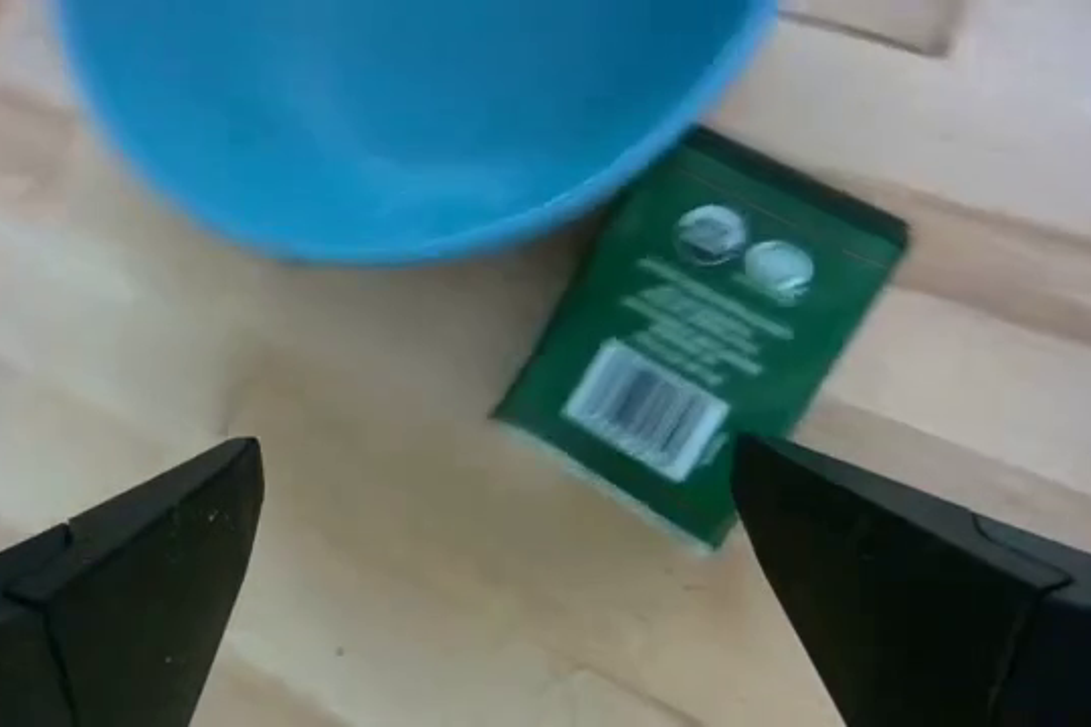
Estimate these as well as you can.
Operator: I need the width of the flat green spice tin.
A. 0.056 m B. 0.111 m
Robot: A. 0.056 m
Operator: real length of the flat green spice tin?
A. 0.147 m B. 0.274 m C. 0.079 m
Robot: C. 0.079 m
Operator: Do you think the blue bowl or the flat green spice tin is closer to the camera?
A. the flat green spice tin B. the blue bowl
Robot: A. the flat green spice tin
